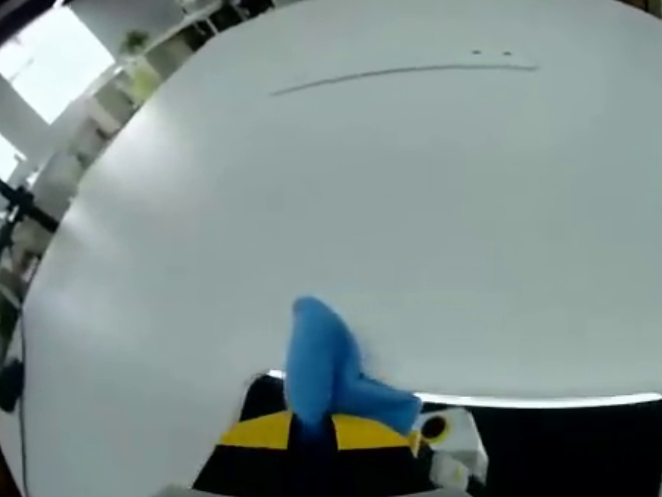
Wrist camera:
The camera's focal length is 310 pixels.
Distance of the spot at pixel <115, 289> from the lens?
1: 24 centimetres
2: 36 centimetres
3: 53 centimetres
1: 24 centimetres
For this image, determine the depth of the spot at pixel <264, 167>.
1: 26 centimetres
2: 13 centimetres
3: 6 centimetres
1: 26 centimetres
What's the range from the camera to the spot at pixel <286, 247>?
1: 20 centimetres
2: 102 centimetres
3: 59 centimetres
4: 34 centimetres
1: 20 centimetres
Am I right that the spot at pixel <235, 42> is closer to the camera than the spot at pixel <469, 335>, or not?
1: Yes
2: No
2: No
